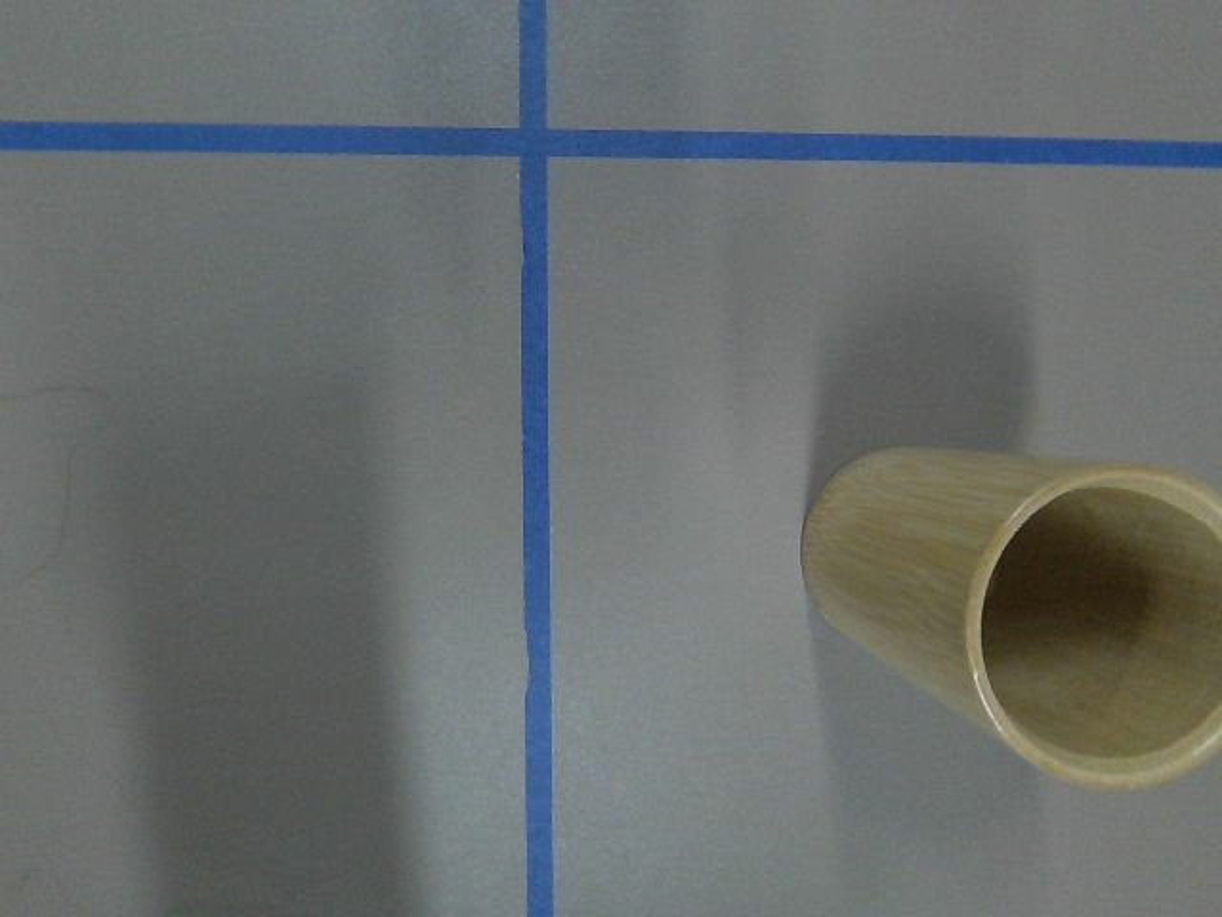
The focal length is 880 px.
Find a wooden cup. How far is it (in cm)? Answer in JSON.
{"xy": [1041, 591], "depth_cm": 30.9}
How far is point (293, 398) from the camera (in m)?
0.323
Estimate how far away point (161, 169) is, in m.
0.315
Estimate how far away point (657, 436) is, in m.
0.334
